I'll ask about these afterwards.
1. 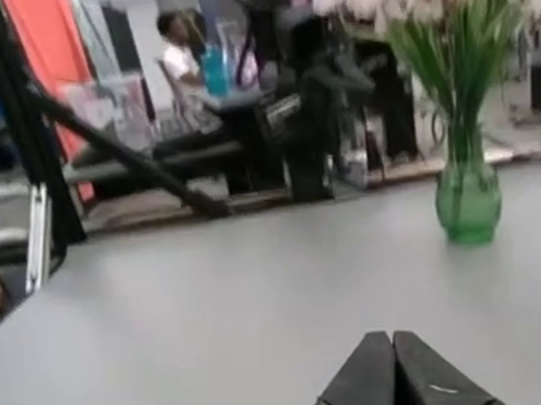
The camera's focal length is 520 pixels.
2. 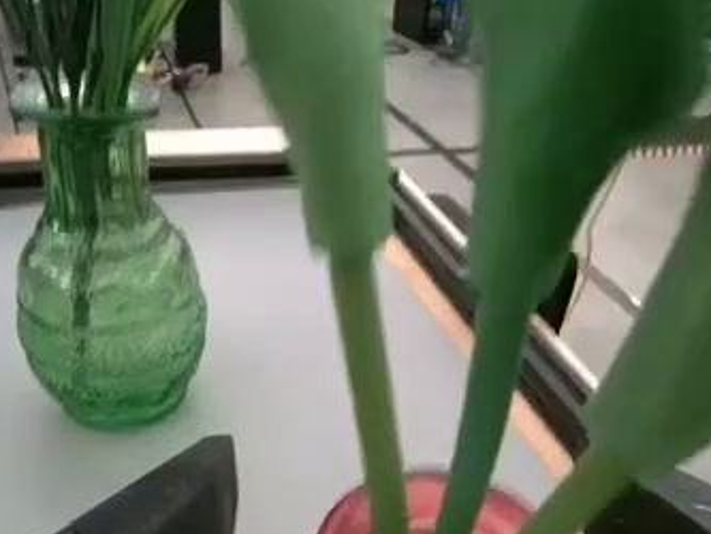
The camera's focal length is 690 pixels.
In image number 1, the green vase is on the right.
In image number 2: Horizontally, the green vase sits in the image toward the left.
